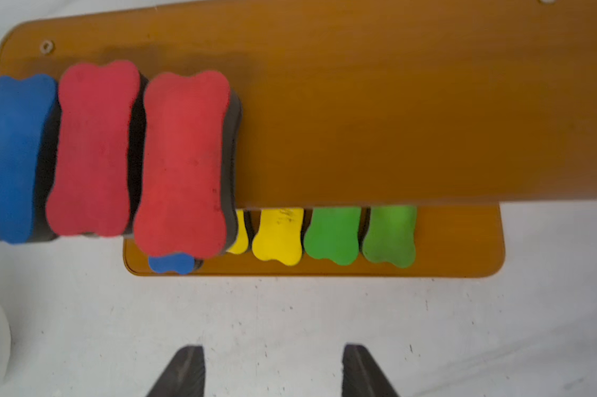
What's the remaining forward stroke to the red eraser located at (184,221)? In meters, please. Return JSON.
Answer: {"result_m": 0.053}
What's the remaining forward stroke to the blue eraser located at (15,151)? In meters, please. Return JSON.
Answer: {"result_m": 0.079}
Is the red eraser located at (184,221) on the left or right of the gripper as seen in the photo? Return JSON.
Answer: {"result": "left"}
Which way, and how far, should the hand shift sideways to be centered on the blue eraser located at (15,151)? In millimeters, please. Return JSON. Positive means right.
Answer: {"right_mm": -114}
